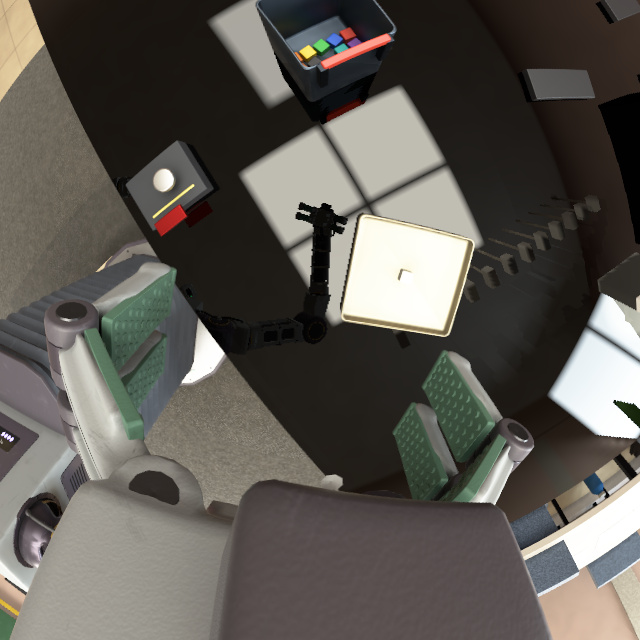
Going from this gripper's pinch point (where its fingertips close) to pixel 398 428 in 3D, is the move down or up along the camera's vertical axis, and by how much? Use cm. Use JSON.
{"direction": "down", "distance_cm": 3.4}

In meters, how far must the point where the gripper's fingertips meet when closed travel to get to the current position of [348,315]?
0.44

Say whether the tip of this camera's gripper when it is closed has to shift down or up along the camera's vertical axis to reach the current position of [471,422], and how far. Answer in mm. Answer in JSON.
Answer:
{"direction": "down", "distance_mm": 17}

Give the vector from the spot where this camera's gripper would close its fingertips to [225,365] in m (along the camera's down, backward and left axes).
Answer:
(0.190, -1.311, 0.422)

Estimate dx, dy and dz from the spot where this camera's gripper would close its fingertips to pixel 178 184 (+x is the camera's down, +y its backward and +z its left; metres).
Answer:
(-0.232, -0.322, 0.215)

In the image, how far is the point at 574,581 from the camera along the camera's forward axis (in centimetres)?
145.7

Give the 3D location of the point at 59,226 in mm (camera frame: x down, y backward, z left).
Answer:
(-453, -1194, 1261)

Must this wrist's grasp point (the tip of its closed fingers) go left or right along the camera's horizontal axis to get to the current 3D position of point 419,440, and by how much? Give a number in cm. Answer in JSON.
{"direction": "right", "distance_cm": 5.1}

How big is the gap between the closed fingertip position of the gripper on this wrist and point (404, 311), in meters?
0.46

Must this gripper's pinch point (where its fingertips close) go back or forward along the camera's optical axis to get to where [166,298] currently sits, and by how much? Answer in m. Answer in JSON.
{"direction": "back", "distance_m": 0.021}

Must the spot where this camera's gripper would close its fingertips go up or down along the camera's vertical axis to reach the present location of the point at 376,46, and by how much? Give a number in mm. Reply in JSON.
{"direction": "up", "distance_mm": 334}

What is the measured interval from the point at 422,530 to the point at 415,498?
106mm

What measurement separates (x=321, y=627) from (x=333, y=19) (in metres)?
0.62

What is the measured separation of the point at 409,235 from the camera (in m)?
0.52

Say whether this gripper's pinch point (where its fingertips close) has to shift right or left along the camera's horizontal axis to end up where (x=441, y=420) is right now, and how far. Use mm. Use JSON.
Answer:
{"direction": "right", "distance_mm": 56}

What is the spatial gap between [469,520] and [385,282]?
533 millimetres

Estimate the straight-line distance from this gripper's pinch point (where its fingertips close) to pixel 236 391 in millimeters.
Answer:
1453

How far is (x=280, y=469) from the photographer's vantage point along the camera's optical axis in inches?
66.65

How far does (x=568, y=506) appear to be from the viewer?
2.00 m

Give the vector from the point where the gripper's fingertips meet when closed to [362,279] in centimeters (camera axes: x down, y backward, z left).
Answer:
(-8.6, -41.0, -8.0)
